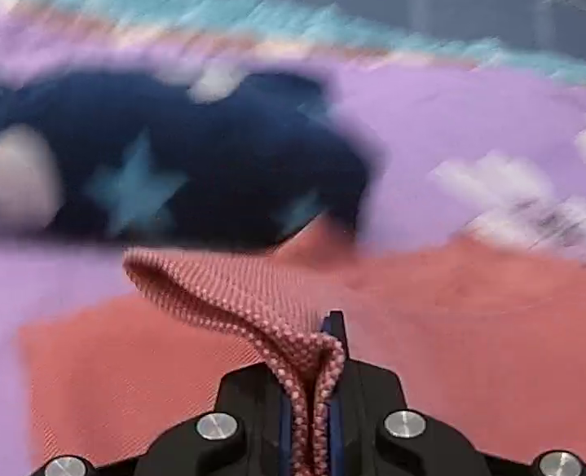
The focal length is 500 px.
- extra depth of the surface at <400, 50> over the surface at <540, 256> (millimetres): 388
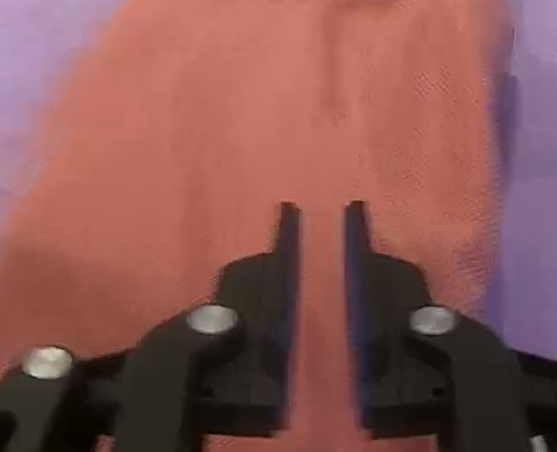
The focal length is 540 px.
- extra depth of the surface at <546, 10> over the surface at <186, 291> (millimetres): 33
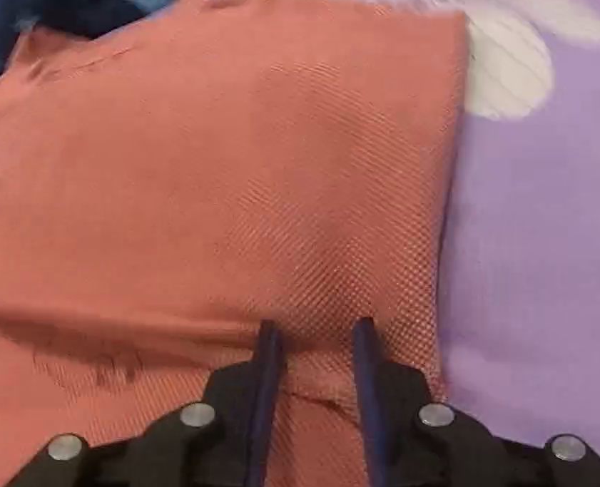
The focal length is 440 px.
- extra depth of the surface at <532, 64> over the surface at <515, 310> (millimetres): 43
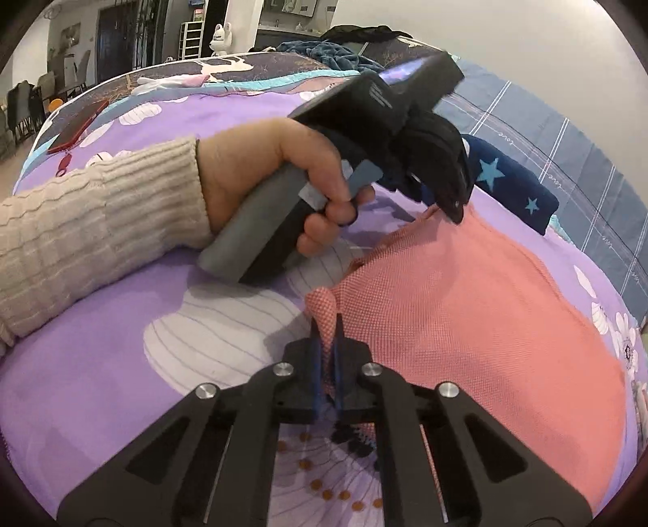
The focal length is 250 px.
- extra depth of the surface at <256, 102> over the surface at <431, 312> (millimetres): 287
